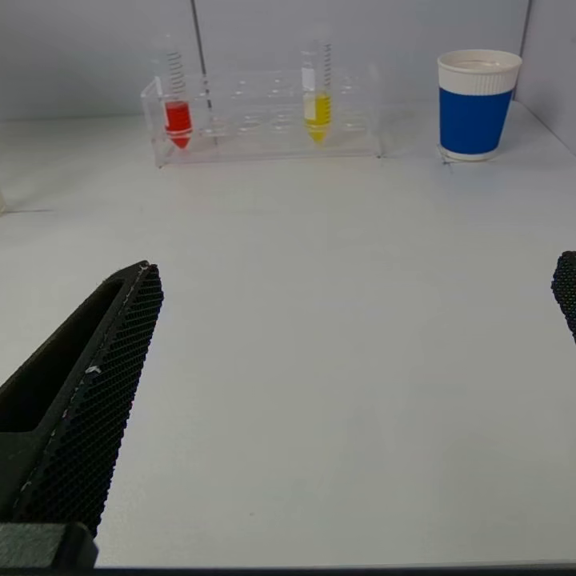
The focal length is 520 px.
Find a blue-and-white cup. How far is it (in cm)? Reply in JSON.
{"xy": [478, 73], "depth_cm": 46.3}
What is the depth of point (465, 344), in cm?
31.5
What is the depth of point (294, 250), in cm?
40.8
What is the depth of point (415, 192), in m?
0.477
